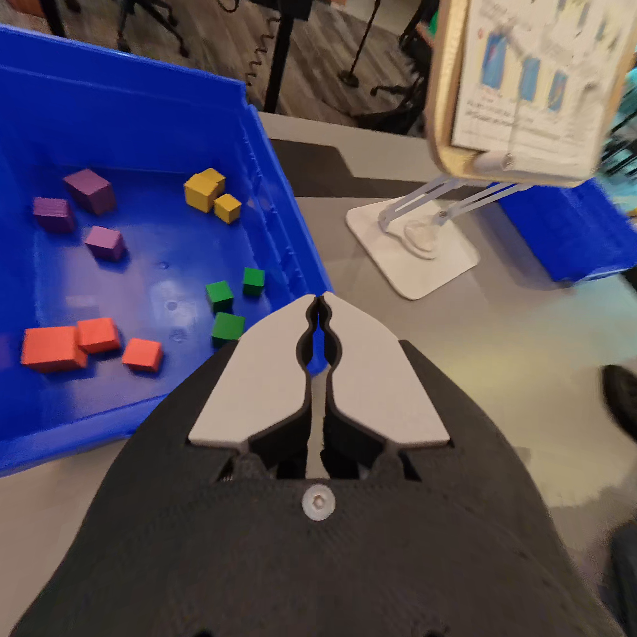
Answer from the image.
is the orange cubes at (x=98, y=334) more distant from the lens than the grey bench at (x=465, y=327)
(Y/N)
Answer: N
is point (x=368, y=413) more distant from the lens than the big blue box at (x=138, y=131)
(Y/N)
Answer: N
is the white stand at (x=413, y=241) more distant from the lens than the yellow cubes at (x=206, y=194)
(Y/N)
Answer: Y
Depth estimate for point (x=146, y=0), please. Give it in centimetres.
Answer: approximately 174.7 centimetres
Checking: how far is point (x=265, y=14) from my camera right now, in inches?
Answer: approximately 107.4 inches
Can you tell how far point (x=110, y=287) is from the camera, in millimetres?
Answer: approximately 230 millimetres
